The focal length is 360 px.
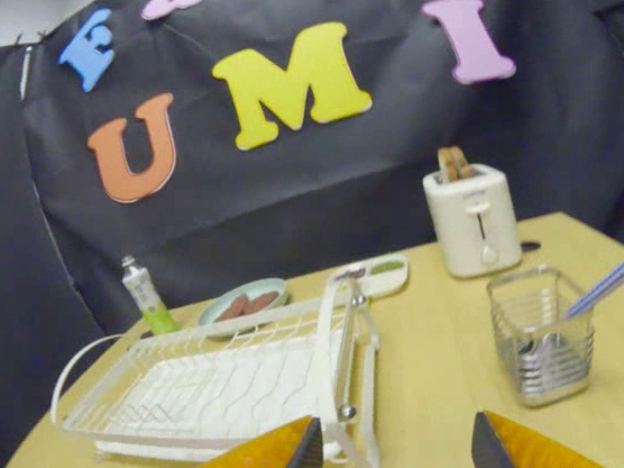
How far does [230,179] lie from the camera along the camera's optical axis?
2.837ft

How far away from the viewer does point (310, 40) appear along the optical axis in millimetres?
767

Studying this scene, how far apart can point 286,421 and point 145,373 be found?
372 millimetres

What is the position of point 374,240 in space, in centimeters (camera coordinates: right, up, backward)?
(14.5, -1.8, -83.9)

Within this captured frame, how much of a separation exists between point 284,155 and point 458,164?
42.3cm

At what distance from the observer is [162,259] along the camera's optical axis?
93.9 centimetres

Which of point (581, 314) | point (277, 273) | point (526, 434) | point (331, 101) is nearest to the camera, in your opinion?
point (526, 434)

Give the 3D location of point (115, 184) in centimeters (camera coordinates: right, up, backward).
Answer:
(-57.5, 17.8, -91.4)

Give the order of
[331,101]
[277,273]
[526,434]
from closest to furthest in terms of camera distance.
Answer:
[526,434] < [331,101] < [277,273]

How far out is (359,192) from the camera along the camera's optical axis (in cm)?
82.2

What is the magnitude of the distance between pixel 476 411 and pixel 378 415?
89 millimetres

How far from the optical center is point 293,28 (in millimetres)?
764

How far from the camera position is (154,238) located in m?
0.93

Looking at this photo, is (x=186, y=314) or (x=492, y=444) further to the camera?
(x=186, y=314)

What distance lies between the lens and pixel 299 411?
1.048 ft

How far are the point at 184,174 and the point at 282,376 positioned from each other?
673 mm

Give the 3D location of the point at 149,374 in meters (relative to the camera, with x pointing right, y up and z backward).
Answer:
(-0.295, -0.254, -0.533)

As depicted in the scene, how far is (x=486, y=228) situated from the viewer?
1.557ft

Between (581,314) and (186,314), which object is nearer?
(581,314)

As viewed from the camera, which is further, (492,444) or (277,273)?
(277,273)

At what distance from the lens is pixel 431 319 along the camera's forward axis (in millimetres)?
434

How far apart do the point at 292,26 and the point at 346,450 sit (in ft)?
3.13

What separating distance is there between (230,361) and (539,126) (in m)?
0.85
